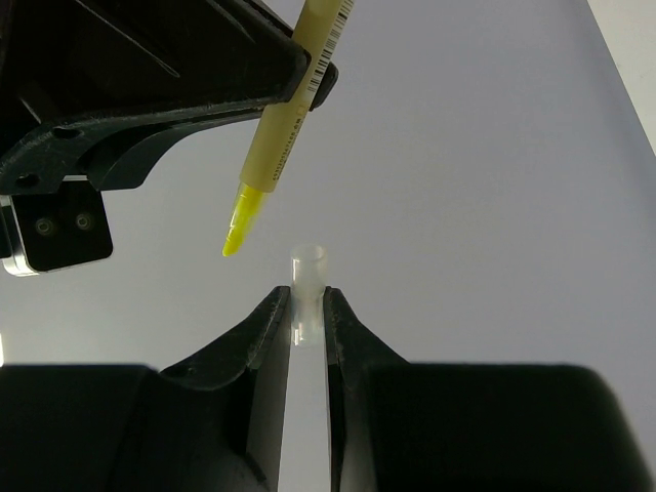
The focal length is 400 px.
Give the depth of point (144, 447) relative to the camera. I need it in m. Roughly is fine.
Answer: 0.04 m from the camera.
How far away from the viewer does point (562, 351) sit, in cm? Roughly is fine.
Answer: Its depth is about 55 cm.
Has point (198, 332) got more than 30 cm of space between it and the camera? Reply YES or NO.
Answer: YES
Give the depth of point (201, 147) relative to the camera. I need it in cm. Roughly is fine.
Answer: I'd say 62 cm.
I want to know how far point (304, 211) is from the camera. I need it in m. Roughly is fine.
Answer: That's 0.66 m.
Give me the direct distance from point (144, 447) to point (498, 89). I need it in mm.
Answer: They're about 688 mm apart.
